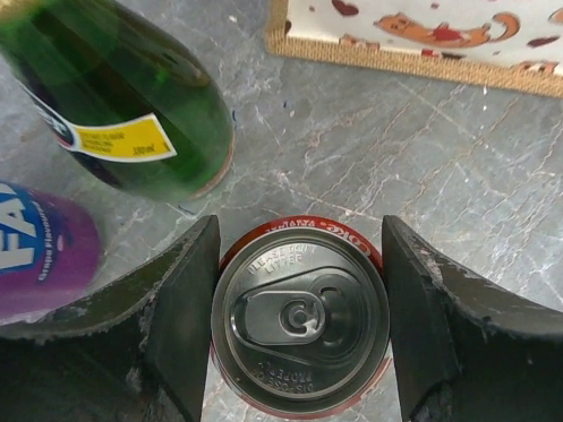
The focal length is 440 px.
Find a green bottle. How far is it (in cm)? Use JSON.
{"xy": [109, 91], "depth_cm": 13.1}
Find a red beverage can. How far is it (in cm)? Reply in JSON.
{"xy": [300, 319], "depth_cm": 12.5}
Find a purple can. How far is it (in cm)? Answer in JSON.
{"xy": [9, 249], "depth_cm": 16.5}
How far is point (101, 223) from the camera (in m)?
0.252
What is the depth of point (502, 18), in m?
0.205
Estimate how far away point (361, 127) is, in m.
0.268
